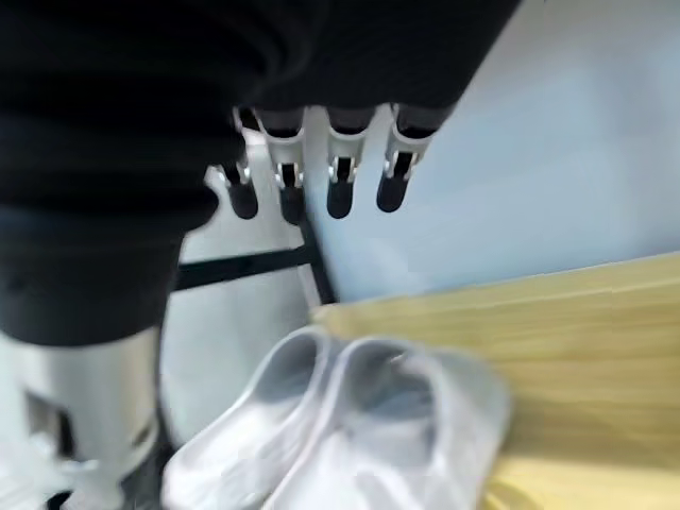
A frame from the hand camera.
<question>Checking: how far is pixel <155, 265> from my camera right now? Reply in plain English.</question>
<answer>Roughly 63mm.</answer>
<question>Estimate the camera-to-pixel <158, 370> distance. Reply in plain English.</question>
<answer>I'd say 80mm.</answer>
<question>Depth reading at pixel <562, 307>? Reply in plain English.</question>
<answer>Around 279mm.</answer>
